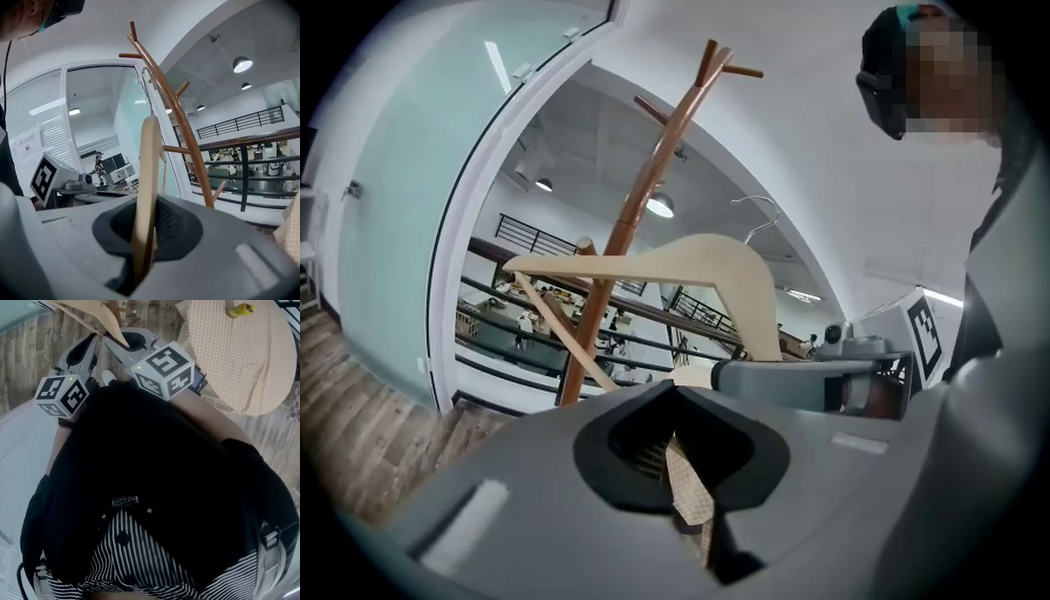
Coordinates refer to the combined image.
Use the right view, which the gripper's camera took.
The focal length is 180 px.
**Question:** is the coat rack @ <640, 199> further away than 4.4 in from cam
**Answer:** yes

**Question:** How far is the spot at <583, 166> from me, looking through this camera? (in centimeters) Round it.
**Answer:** 444 cm

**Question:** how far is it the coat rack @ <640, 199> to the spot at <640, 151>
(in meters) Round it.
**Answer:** 4.47 m

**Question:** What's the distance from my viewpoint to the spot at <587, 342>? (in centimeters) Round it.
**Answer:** 27 cm

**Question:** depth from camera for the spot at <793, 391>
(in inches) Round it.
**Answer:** 3 in

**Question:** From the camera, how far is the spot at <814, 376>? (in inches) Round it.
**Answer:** 3 in

